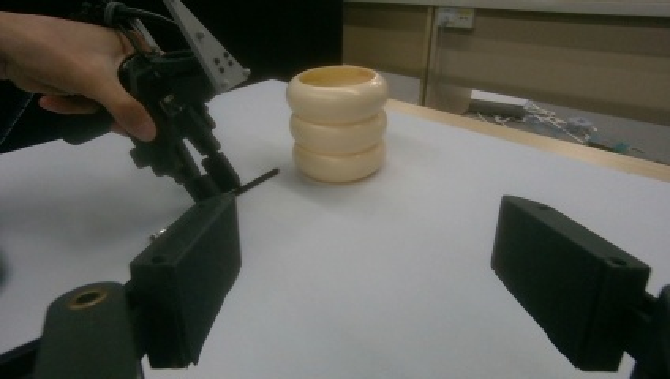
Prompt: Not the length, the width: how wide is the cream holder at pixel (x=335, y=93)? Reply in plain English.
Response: For the cream holder at pixel (x=335, y=93), the width is 9.4 centimeters.

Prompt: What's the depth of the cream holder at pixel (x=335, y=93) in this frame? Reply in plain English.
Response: The range from the camera to the cream holder at pixel (x=335, y=93) is 30.9 centimeters.

